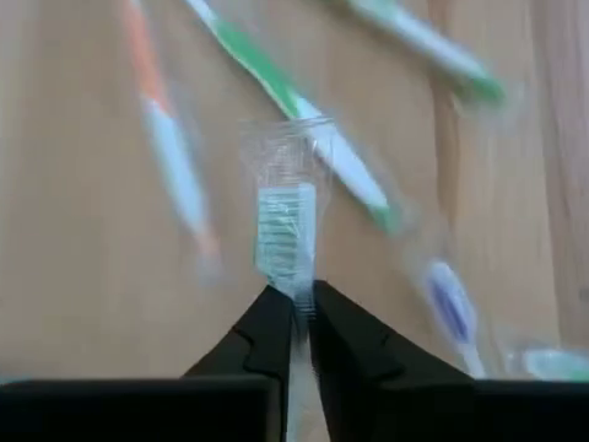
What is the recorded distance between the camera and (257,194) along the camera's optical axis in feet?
0.57

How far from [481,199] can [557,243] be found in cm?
3.7

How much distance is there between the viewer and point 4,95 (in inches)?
6.88

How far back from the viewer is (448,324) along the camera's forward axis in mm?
169

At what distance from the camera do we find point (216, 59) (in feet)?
0.61

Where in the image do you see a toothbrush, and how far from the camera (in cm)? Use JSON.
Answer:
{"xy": [284, 233], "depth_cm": 10.4}

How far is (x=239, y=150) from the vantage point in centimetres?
17.8

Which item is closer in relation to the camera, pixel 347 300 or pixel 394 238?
pixel 347 300

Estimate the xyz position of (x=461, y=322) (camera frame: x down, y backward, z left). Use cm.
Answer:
(4.2, -17.0, -6.9)

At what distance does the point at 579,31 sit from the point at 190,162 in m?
0.20

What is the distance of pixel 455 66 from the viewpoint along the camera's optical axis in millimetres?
194

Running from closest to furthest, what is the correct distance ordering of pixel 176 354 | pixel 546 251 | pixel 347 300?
pixel 347 300
pixel 176 354
pixel 546 251

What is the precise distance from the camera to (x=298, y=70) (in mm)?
187

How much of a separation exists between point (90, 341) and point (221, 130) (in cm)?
10.7

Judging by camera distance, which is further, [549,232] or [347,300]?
[549,232]

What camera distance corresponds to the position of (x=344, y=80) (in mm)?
188

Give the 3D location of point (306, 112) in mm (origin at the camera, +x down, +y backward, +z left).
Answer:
(-50, -183, -5)

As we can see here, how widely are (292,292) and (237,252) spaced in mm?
76
